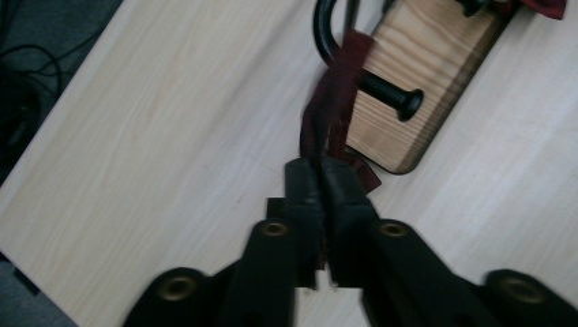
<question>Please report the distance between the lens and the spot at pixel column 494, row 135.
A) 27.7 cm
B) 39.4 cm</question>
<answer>A)</answer>
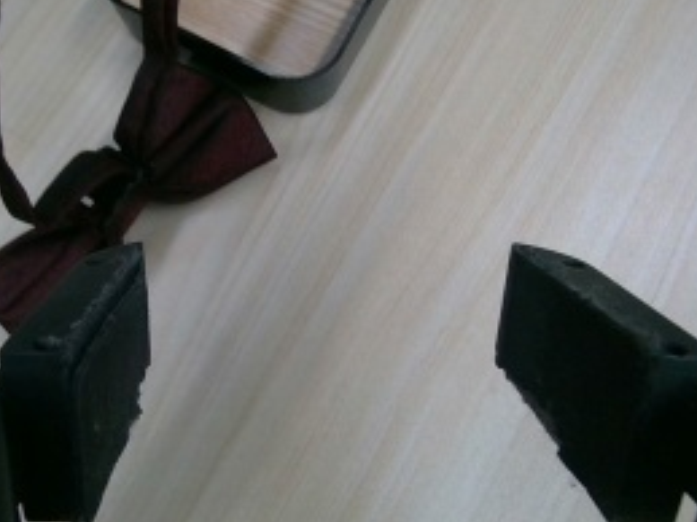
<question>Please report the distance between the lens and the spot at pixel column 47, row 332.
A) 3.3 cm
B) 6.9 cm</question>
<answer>B)</answer>
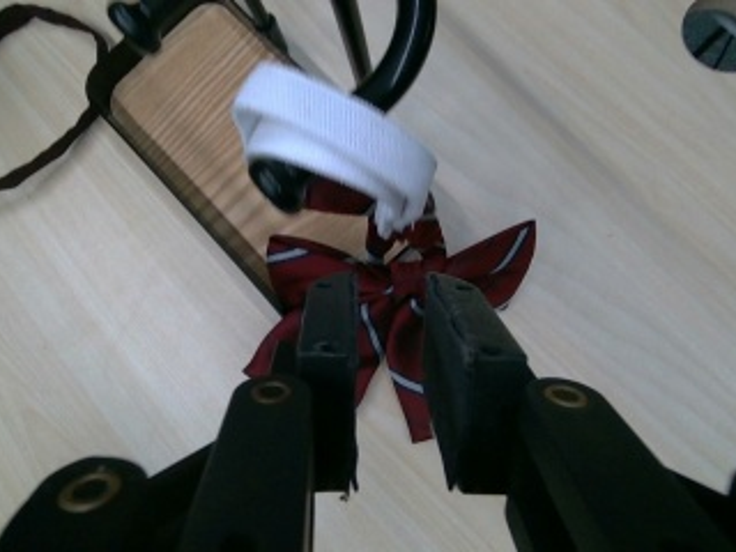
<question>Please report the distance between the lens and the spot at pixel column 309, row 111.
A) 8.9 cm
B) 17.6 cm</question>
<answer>A)</answer>
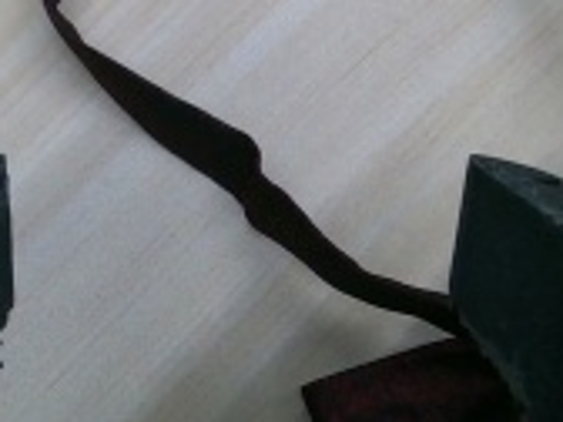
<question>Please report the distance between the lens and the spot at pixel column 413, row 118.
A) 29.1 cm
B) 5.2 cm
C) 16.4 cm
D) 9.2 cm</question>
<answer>C)</answer>
